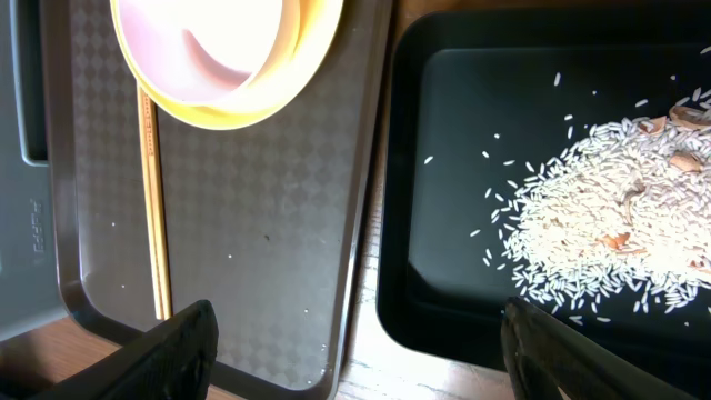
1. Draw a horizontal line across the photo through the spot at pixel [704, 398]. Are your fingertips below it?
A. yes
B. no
B
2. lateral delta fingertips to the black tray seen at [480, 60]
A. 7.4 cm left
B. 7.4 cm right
B
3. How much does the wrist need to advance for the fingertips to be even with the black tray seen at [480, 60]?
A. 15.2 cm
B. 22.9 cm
A
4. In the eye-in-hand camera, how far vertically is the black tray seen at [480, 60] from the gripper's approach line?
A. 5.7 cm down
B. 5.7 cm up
B
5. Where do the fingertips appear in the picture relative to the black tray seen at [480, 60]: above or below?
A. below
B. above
A
